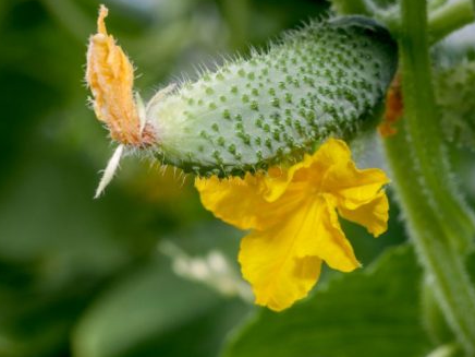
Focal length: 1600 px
> Estimate the real-world distance between the green leaf at pixel (337,325) and the yellow petal at pixel (294,253).
13 centimeters
> how far is it pixel (418,88) to pixel (370,115)
2 centimeters
> What's the range from the camera to the green stem at pixel (439,252)?
38 centimeters
> Does the young cucumber at pixel (276,99) appear closer to the camera than the green leaf at pixel (337,325) in this picture? True or false?
True
> Report the depth value at the yellow flower.
33 centimeters
